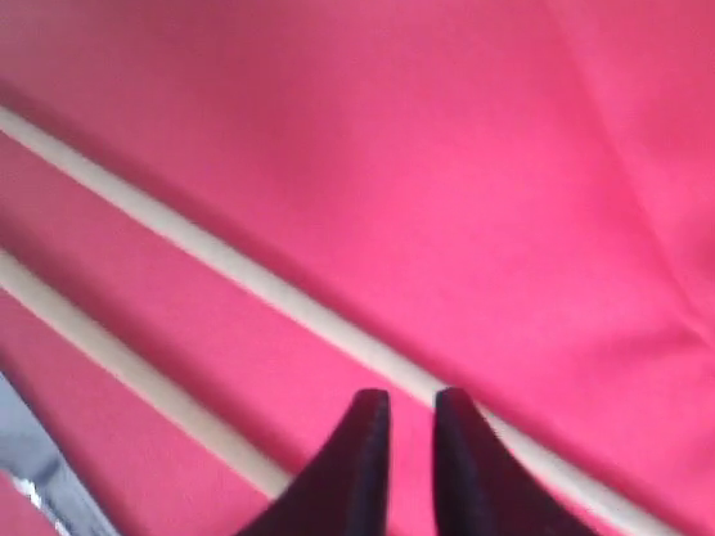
The chopstick at (256,276), relative to the gripper: left side or right side? Answer in a sentence. From the hand's current position, the chopstick at (256,276) is to the left.
Lateral offset, tool tip to the red cloth at (579,169) in cm? Answer in a sentence. The TCP must translate sideways to align with the red cloth at (579,169), by 4.8 cm right.
Going 3 cm along the direction the fingers point: short of the red cloth at (579,169) still? Yes
Do the fingers need to come up or go down in the wrist cam's view to aim at the red cloth at (579,169)? Answer in a sentence. In the wrist camera image, pointing straight at the red cloth at (579,169) requires the gripper to move up.
